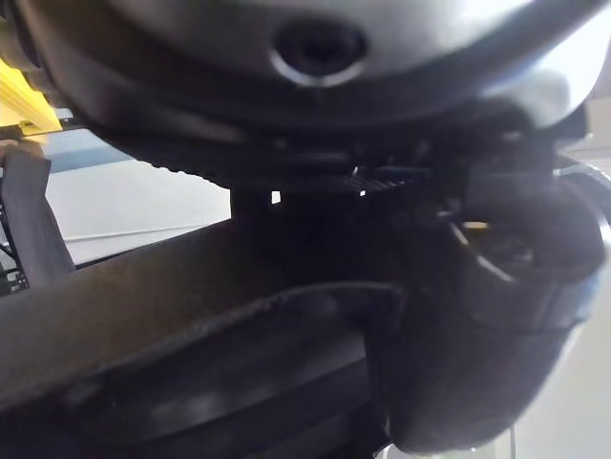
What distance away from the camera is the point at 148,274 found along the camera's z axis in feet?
0.237

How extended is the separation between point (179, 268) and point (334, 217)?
0.042 meters

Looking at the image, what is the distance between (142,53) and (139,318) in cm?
5.4

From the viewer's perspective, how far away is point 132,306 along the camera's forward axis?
0.068 m

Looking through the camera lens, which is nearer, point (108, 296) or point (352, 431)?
point (108, 296)

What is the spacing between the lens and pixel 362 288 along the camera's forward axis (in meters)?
0.063

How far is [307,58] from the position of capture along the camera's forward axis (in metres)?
0.040

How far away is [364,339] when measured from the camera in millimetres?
76

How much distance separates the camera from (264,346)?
0.278ft

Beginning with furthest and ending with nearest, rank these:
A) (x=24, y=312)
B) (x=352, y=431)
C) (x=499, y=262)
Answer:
(x=352, y=431), (x=24, y=312), (x=499, y=262)

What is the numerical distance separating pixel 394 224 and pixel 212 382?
61mm

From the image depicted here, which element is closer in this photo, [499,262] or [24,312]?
[499,262]

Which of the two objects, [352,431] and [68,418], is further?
[352,431]

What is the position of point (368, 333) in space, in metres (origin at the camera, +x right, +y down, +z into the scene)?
(0.013, 0.023, 0.074)

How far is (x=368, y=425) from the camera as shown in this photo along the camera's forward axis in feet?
0.326

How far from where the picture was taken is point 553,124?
4.5 cm

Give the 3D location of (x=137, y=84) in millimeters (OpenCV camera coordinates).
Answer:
(-26, -23, 41)

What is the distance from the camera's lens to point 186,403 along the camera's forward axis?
74mm

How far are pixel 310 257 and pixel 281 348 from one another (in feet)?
0.101

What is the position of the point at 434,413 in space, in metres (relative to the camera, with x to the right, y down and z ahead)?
(0.029, 0.041, 0.070)

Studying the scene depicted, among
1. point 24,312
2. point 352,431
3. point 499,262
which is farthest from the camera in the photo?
point 352,431

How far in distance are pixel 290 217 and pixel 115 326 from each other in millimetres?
48

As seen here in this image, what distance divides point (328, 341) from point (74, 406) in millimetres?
58
